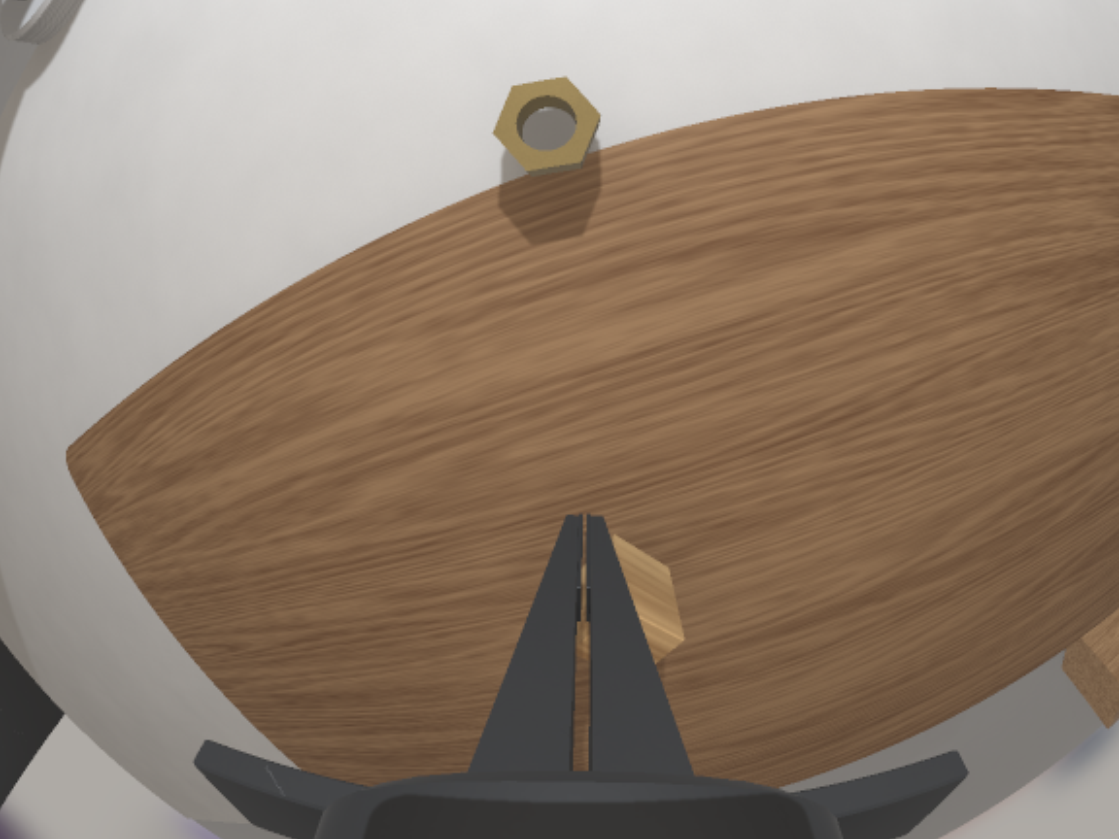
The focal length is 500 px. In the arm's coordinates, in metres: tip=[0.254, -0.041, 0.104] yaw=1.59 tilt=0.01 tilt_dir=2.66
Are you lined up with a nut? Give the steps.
Nut: pixel (548, 98)
Spot straight below the gripper: (584, 478)
Offset right in the picture ≈ -0.011 m
Offset up in the picture ≈ 0.120 m
Picture right, in the arm's axes = (cos(yaw), sin(yaw)) = (cos(1.59), sin(1.59)) = (-0.019, 1.000)
Picture up, in the arm's axes = (-sin(yaw), cos(yaw)) = (-1.000, -0.019)
Move = offset right × picture right + offset up × picture up = -0.011 × (-0.019, 1.000) + 0.120 × (-1.000, -0.019) = (-0.120, -0.013) m
New position = tip + move = (0.254, -0.041) + (-0.120, -0.013) = (0.134, -0.054) m
Distance to move = √((-0.120)² + (-0.013)²) = 0.121 m
Lined up (within 0.02 m)? 0.121 ≥ 0.02, so no
